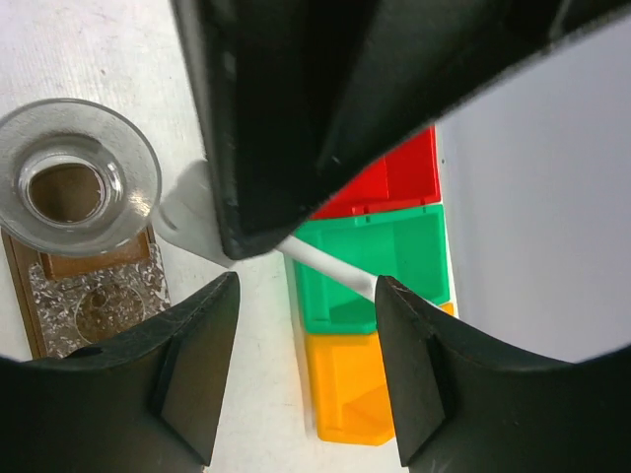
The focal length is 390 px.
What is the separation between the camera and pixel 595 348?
494mm

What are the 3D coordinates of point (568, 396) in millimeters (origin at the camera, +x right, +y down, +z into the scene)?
(29, 18, 43)

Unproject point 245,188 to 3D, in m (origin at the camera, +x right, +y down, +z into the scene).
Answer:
(-0.014, -0.010, 0.082)

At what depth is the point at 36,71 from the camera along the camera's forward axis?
0.990 feet

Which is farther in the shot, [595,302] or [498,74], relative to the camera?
[595,302]

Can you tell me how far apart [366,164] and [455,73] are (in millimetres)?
27

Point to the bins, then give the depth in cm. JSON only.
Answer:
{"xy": [404, 246], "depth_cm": 51.0}

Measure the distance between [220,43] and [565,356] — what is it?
2.061 feet

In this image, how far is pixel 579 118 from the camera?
0.458m

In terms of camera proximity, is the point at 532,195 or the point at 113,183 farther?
the point at 532,195

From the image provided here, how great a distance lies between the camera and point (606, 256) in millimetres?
463

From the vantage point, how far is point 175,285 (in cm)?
36.2

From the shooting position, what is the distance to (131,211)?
0.775ft

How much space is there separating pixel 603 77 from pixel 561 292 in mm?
267

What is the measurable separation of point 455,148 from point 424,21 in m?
0.584

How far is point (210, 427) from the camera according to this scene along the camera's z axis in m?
0.109

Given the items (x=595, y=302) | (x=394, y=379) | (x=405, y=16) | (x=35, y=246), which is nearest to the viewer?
(x=405, y=16)

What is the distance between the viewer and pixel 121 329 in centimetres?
25.2
